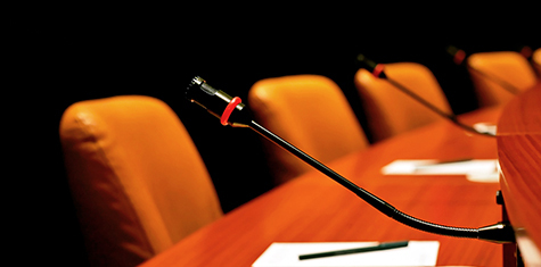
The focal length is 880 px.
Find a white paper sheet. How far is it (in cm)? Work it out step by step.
Location: (448, 168)
Edges: (383, 167), (497, 170)
Size in the image = sqrt((497 - 383)**2 + (170 - 167)**2) = 114 px
Physical size ~ 19.7 cm
Distance = focal length * physical size / size in the image = 880 * 19.7 / 114 = 152.1 cm
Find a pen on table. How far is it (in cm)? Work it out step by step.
Location: (357, 250)
Edges: (298, 258), (407, 243)
Size in the image = sqrt((407 - 298)**2 + (258 - 243)**2) = 110 px
Physical size ~ 13.3 cm
Distance = focal length * physical size / size in the image = 880 * 13.3 / 110 = 106.4 cm
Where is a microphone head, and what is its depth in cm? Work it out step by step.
Location: (216, 102)
Edges: (188, 84), (248, 122)
Size in the image = sqrt((248 - 188)**2 + (122 - 84)**2) = 71 px
Physical size ~ 7.8 cm
Distance = focal length * physical size / size in the image = 880 * 7.8 / 71 = 96.7 cm
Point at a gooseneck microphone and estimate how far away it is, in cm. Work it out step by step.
Location: (245, 119)
Edges: (186, 90), (514, 240)
Size in the image = sqrt((514 - 186)**2 + (240 - 90)**2) = 361 px
Physical size ~ 39.2 cm
Distance = focal length * physical size / size in the image = 880 * 39.2 / 361 = 95.6 cm
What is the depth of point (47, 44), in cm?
165.8
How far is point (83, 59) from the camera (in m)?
1.741
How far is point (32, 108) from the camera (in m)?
1.648
